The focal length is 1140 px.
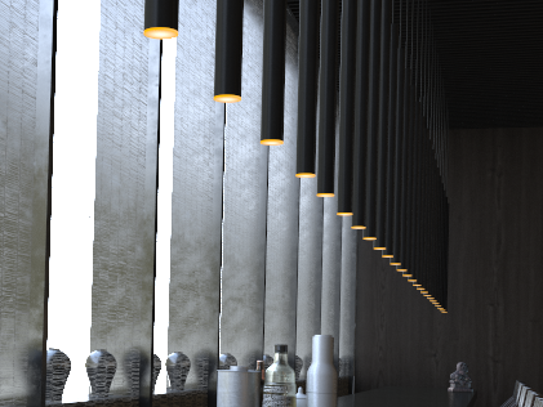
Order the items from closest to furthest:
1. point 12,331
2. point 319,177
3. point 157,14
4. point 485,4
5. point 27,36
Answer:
point 157,14 < point 319,177 < point 12,331 < point 27,36 < point 485,4

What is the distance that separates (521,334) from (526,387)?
4.52 m

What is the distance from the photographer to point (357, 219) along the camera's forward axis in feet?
16.1

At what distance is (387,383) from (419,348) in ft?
1.96

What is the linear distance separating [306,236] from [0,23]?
6.84 meters

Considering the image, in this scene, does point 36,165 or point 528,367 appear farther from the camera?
point 528,367

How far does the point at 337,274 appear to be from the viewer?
13312mm

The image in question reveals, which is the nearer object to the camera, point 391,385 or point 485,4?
point 485,4

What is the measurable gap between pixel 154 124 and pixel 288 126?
4582 millimetres

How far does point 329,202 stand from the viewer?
12.8 m

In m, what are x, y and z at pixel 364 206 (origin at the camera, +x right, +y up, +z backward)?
(0.39, -0.02, -4.92)

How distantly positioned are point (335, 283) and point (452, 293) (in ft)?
6.51

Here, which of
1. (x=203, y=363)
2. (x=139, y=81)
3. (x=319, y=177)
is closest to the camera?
(x=319, y=177)

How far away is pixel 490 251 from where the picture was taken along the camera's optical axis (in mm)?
14550

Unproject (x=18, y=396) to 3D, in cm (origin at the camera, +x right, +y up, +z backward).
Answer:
(-98, -75, -434)

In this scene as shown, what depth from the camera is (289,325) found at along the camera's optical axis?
1032 cm

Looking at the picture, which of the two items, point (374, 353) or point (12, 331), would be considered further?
point (374, 353)

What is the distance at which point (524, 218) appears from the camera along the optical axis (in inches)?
572

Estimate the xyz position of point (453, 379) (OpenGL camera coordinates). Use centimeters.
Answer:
(191, -186, -1215)

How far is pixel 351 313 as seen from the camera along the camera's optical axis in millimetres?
14717

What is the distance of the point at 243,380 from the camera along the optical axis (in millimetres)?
4206

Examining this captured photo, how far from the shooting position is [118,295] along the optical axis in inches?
235

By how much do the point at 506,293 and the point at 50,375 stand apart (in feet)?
33.7
